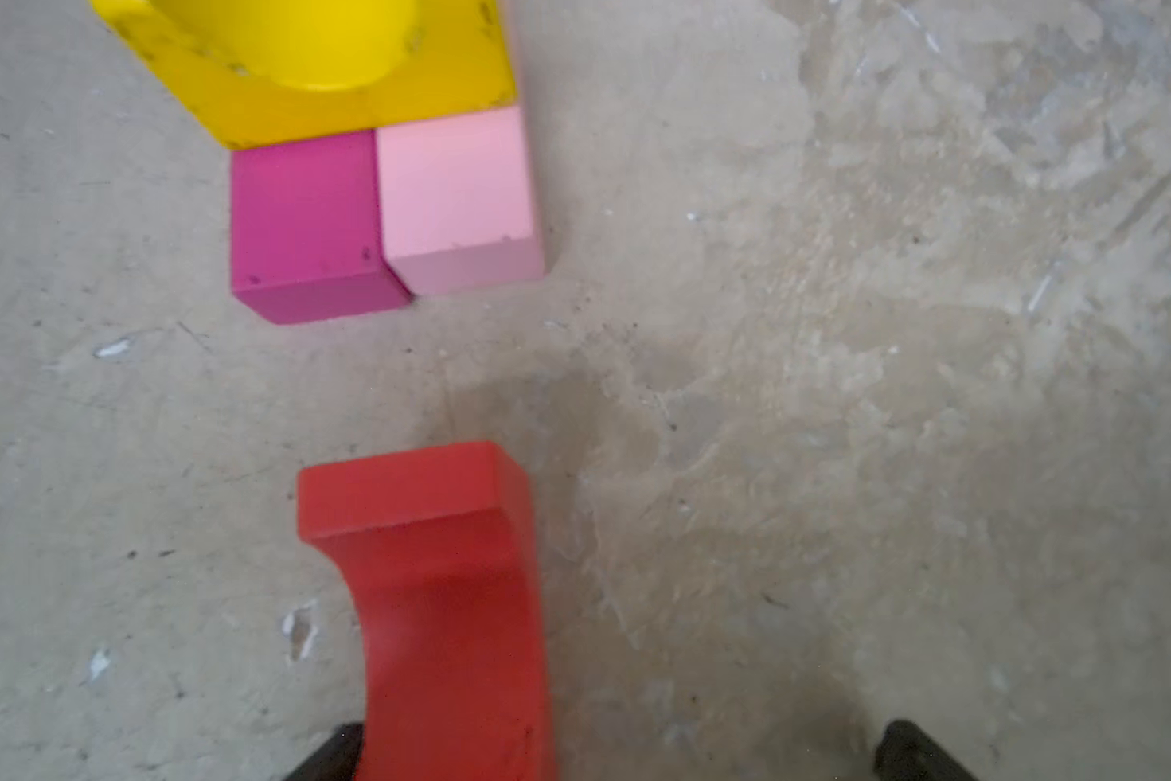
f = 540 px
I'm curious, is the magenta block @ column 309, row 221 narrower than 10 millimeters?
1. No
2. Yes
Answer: 1
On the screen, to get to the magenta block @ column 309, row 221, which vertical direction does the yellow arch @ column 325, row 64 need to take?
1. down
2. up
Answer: 1
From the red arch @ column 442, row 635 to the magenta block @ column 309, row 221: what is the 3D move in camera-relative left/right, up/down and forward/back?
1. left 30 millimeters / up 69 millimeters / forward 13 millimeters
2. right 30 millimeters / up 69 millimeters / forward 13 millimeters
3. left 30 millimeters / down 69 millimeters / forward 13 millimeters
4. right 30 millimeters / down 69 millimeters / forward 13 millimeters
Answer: 1
